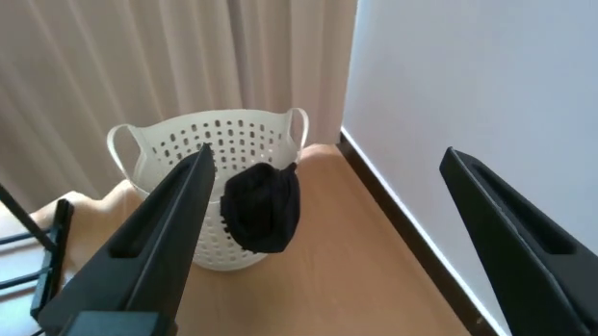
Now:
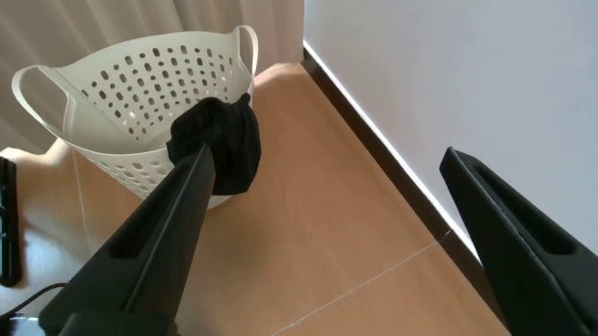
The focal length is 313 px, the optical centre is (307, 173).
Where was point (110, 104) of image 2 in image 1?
[170, 162]
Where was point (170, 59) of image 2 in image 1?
[228, 130]
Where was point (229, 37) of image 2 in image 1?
[282, 116]
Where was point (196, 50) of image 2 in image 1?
[251, 125]
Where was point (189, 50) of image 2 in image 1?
[245, 124]
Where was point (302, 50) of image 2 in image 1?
[339, 134]
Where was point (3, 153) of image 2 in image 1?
[67, 196]
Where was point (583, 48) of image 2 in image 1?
[595, 146]
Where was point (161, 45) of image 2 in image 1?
[222, 118]
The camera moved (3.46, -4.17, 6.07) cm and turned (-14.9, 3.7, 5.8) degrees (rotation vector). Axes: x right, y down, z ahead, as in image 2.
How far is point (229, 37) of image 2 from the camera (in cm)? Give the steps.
Same point in image 1: (282, 116)
Lens distortion: small
Corrected for the turn = (282, 116) rotated by (14.9, -3.7, -5.8) degrees = (248, 29)
Shift in x = 248 - 229 = 19 px
Pixels from centre = 248 - 307 = -59 px
Depth = (focal length * move right - pixels from centre * move ahead) / shift = (313 * 3.46 - (-59) * 6.07) / 19 = (1082.98 - (-358.13)) / 19 = 1441.11 / 19 = 75.8 cm
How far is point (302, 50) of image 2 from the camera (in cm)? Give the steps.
Same point in image 1: (339, 134)
Lens distortion: small
Corrected for the turn = (339, 134) rotated by (14.9, -3.7, -5.8) degrees = (311, 45)
Shift in x = 311 - 302 = 9 px, too small to triangulate
Depth by eye ≈ 113.1 cm
